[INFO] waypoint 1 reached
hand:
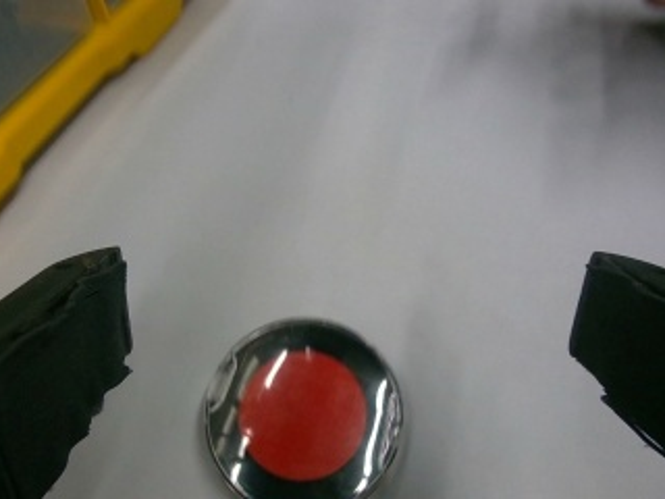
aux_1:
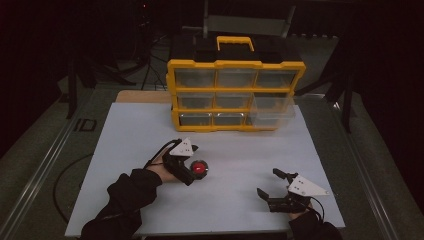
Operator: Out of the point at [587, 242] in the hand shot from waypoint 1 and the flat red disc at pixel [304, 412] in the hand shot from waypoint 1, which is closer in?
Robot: the flat red disc at pixel [304, 412] in the hand shot from waypoint 1
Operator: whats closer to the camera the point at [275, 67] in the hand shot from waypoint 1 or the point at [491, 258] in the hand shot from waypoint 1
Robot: the point at [491, 258] in the hand shot from waypoint 1
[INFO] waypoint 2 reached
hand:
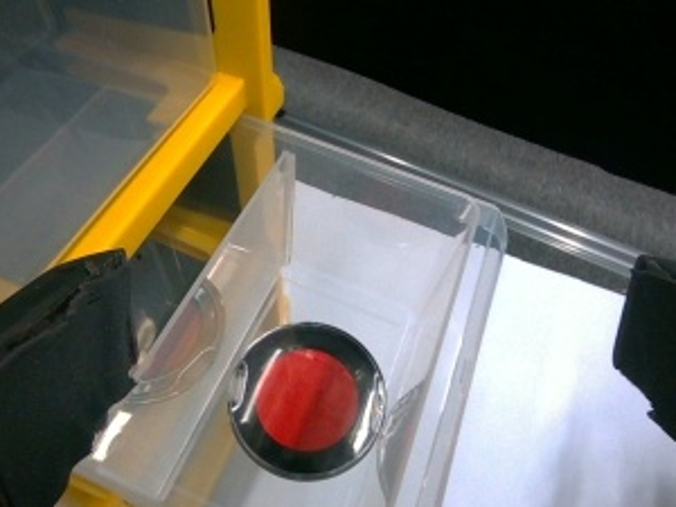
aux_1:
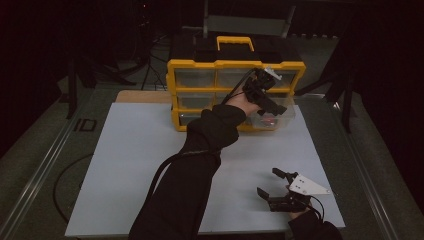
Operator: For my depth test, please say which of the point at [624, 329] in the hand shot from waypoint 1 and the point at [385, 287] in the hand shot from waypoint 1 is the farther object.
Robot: the point at [385, 287] in the hand shot from waypoint 1
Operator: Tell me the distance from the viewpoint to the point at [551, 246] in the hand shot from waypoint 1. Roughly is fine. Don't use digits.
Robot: one hundred ninety-two millimetres
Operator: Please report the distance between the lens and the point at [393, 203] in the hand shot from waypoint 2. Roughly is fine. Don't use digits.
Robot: one hundred seventy-two millimetres
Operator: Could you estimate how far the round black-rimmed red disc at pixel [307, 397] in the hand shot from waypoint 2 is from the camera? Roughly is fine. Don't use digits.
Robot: one hundred eighty-nine millimetres
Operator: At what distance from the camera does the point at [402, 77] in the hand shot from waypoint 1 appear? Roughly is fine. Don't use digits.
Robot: two hundred sixty-one millimetres
